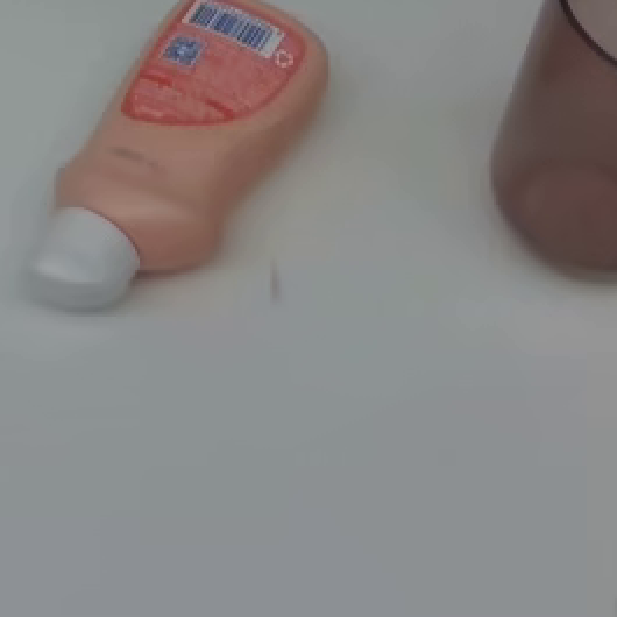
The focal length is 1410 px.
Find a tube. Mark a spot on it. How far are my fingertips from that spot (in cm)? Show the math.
Where the fingertips would meet: at (190, 480), depth ≈ 12.4 cm
Tube: at (187, 133), depth ≈ 41.5 cm
Ahead = object depth − fingertip depth = 41.5 − 12.4 = 29.1 cm
Right of the fingertips ≈ 0.7 cm
Down from the fingertips ≈ -3.1 cm
Straight-line distance = √(ahead² + right² + down²) = √(29.1² + 0.7² + (-3.1)²) = 29.3 cm
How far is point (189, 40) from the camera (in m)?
0.435
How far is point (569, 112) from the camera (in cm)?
37.6
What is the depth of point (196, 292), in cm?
41.9
